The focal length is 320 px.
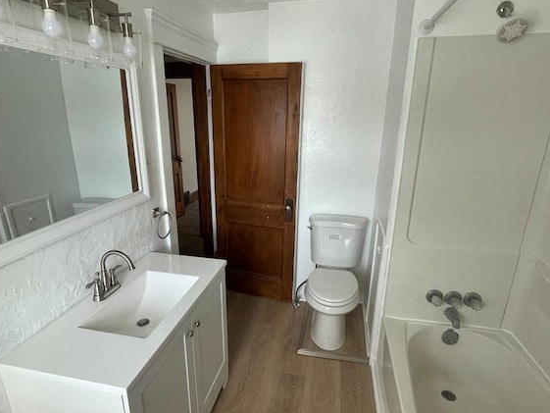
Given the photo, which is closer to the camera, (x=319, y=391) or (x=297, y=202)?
(x=319, y=391)

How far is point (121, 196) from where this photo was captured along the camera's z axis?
5.10 ft

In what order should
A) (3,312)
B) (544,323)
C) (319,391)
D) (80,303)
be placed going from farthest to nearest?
(319,391) → (544,323) → (80,303) → (3,312)

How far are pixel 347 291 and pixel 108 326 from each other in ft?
4.67

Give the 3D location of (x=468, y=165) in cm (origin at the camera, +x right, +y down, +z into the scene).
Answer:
(101, -21, 169)

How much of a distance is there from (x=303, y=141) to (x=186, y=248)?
84.6 inches

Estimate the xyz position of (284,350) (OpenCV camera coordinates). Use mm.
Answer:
(68, 1019, 2204)

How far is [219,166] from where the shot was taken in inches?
102

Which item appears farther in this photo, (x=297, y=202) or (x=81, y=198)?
(x=297, y=202)

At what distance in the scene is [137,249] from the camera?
1.71 m

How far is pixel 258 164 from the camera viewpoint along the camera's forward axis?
98.6 inches

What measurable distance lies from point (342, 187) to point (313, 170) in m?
0.27

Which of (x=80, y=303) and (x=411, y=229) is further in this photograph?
(x=411, y=229)

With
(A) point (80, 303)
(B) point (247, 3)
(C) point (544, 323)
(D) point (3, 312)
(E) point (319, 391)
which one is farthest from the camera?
(B) point (247, 3)

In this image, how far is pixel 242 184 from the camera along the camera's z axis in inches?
102

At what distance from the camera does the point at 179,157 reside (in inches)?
190

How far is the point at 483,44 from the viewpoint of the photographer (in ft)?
5.12

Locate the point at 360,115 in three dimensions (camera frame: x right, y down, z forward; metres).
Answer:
(0.61, -0.66, 2.33)

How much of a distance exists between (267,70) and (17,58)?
1.57m

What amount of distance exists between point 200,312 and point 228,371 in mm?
821

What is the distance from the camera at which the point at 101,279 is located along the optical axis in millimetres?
1336

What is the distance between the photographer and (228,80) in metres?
2.43

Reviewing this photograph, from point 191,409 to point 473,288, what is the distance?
5.34ft
